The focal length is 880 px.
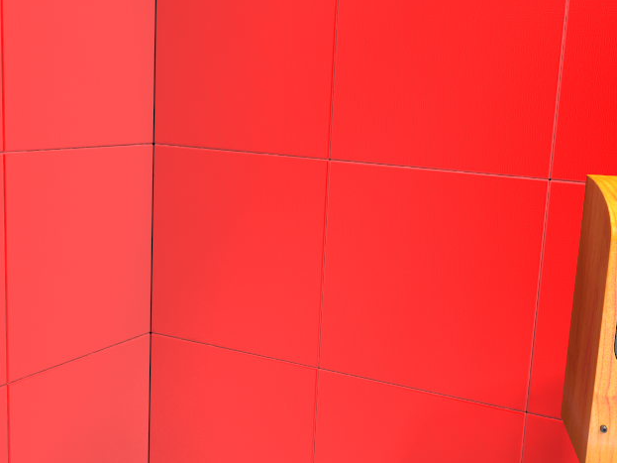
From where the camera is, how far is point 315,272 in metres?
2.07

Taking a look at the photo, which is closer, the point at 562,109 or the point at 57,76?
the point at 562,109

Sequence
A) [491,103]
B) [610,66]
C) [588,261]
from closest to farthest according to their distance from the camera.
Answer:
[588,261]
[610,66]
[491,103]

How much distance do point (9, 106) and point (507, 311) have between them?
1123 mm

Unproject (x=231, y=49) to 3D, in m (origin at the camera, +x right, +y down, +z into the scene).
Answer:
(-0.18, -0.43, 2.10)

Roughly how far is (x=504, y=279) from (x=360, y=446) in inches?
21.4

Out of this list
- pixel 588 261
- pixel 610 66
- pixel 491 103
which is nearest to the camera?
pixel 588 261

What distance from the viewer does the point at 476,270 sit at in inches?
74.3

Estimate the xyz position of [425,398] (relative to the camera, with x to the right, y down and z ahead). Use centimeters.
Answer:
(26, 38, 198)

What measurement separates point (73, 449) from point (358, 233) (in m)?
0.86

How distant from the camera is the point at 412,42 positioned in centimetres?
189

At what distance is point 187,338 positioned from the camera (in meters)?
2.27

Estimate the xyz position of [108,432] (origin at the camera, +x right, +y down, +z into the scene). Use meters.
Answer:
(-0.51, 0.51, 2.22)

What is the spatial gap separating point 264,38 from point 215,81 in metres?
0.17

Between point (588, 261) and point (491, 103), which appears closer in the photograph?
point (588, 261)

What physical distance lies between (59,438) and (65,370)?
0.16 metres

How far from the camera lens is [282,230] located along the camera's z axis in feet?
6.88

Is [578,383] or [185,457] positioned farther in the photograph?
[185,457]

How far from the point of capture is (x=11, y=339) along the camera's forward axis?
1.88 metres

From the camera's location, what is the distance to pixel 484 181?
185 centimetres

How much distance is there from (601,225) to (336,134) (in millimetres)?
854

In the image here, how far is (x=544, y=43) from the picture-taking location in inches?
69.4

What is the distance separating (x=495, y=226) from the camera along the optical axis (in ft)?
6.08
